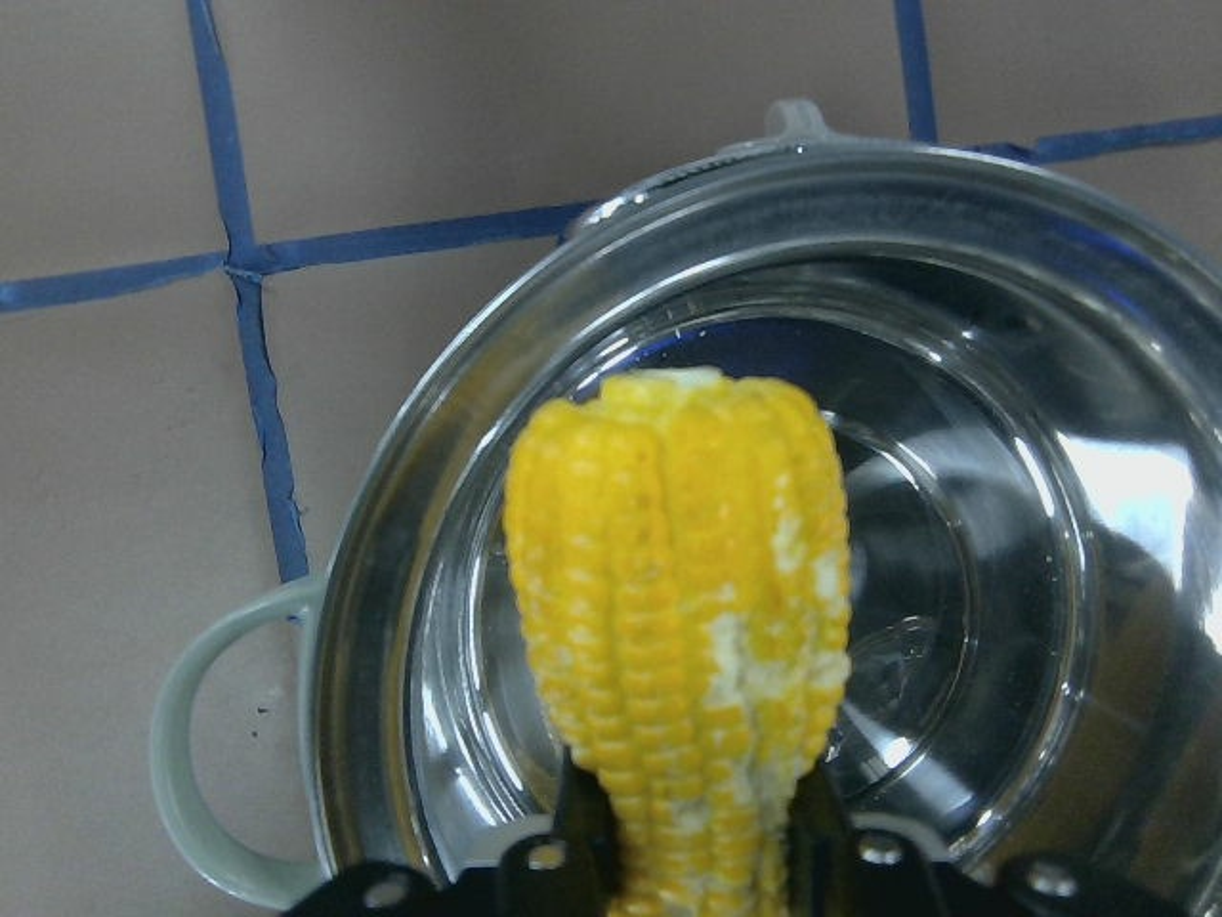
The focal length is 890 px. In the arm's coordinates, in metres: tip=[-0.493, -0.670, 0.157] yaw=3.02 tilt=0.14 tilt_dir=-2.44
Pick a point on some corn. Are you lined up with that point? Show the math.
Corn: pixel (676, 530)
Where the gripper would land: (684, 779)
Error right in the image ≈ -0.007 m
Error up in the image ≈ 0.050 m
Image right, in the arm's axes = (cos(yaw), sin(yaw)) = (cos(3.02), sin(3.02)) = (-0.993, 0.121)
Image up, in the arm's axes = (-sin(yaw), cos(yaw)) = (-0.121, -0.993)
Move = error right × image right + error up × image up = -0.007 × (-0.993, 0.121) + 0.050 × (-0.121, -0.993) = (0.001, -0.050) m
Target = tip + move = (-0.493, -0.670) + (0.001, -0.050) = (-0.492, -0.720) m
Distance to move = √(0.001² + (-0.050)²) = 0.050 m
Lined up (within 0.02 m)? 0.050 ≥ 0.02, so no
